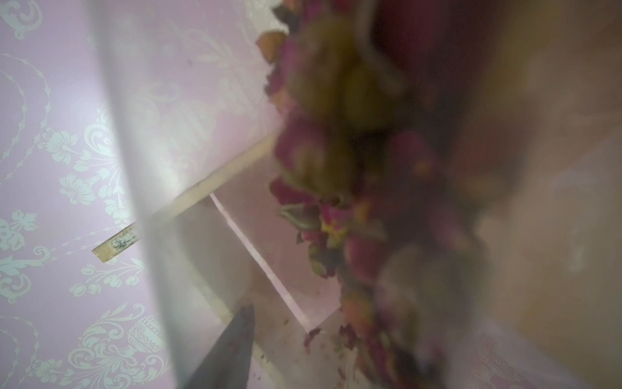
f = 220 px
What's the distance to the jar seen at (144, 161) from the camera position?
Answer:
Somewhere near 36.3 cm.
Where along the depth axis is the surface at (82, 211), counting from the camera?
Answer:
37.2 cm.
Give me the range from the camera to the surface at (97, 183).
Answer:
Maybe 36.9 cm.
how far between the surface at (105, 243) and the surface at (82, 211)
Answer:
About 27.6 cm apart.
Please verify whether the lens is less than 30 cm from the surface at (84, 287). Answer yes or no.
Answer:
no
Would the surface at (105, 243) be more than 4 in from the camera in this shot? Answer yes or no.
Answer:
yes
